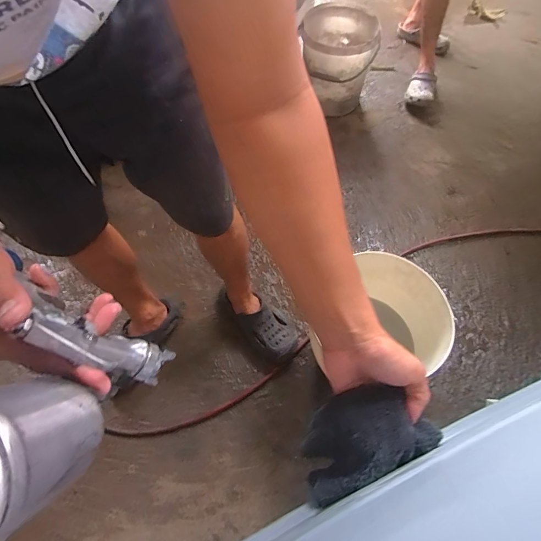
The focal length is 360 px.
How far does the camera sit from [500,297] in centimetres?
115.3

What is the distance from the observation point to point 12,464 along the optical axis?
0.165 metres

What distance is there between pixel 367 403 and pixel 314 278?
15.2 cm

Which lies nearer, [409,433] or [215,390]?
[409,433]

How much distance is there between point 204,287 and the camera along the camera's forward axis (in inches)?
46.20

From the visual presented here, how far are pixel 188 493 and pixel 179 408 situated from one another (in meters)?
0.206

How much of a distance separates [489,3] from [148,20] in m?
2.321

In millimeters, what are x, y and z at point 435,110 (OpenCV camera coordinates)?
(737, -715, 1623)

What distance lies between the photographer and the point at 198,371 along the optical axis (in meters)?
1.048

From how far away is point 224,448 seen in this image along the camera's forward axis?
94.0cm

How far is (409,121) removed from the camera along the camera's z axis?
153.8cm

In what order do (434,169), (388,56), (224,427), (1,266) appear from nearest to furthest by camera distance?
(1,266) < (224,427) < (434,169) < (388,56)

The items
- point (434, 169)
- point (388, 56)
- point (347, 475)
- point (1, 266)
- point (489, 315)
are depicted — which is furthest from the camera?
point (388, 56)

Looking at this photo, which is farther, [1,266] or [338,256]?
[338,256]

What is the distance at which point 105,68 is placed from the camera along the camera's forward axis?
1.434 feet

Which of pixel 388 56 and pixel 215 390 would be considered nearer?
pixel 215 390

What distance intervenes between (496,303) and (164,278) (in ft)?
3.500

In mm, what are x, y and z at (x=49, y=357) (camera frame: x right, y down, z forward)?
(-157, 62, 258)

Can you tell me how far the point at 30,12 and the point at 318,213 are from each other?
24.8 centimetres

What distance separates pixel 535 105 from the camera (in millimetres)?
1640

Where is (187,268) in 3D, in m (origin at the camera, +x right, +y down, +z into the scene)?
(-0.277, -0.008, 1.216)

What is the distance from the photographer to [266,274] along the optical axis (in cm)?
118.7

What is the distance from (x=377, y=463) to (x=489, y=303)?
38.51 inches
